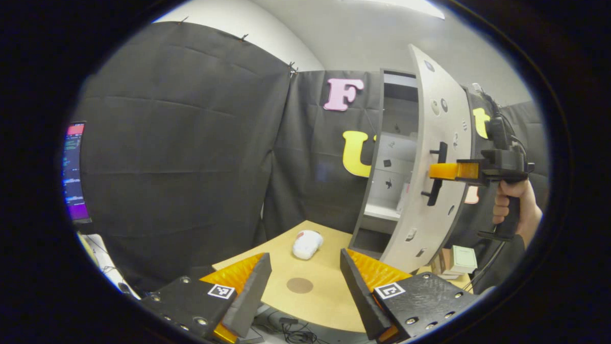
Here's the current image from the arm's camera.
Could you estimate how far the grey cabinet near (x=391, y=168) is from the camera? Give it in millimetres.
Its depth is about 711 millimetres.
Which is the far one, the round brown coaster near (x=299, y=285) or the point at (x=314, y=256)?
The point at (x=314, y=256) is further away.
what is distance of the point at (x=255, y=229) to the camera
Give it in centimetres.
Somewhere near 114.5 centimetres.
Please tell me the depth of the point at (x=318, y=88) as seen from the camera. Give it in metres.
Close to 1.092 metres.
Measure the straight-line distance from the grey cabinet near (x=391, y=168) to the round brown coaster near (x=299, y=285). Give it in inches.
Roughly 27.8 inches in a straight line.
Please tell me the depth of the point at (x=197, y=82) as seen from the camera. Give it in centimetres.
67.4 centimetres.
